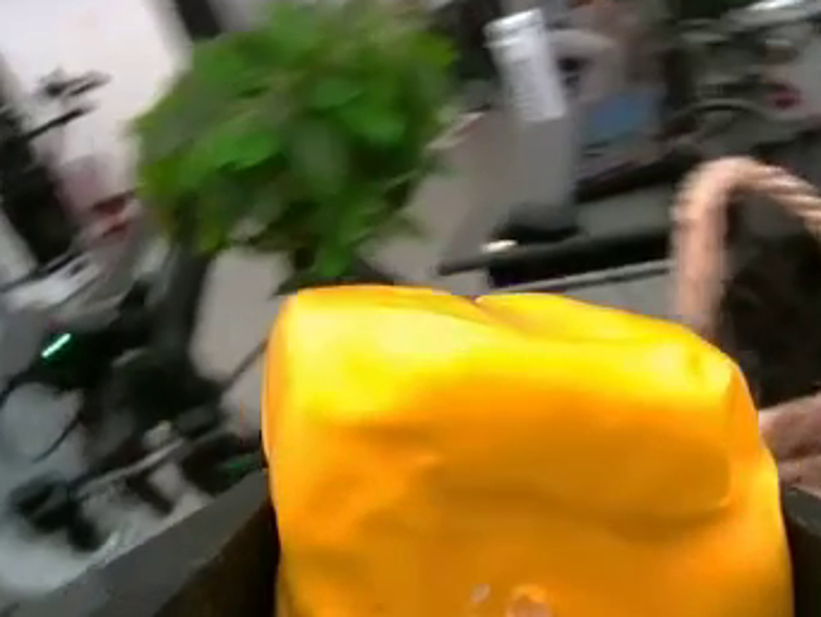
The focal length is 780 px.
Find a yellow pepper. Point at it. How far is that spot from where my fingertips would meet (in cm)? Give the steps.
Where the fingertips would meet: pixel (521, 499), depth ≈ 10.9 cm
Yellow pepper: pixel (510, 541), depth ≈ 8.2 cm
Forward = object depth - fingertip depth = 8.2 - 10.9 = -2.7 cm
Right of the fingertips ≈ -0.4 cm
Down from the fingertips ≈ 0.0 cm
Distance = sqrt(forward^2 + right^2 + down^2) = sqrt((-2.7)^2 + (-0.4)^2 + 0.0^2) = 2.7 cm
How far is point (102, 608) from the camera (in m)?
0.066
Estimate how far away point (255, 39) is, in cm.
44.6
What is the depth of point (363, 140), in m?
0.445
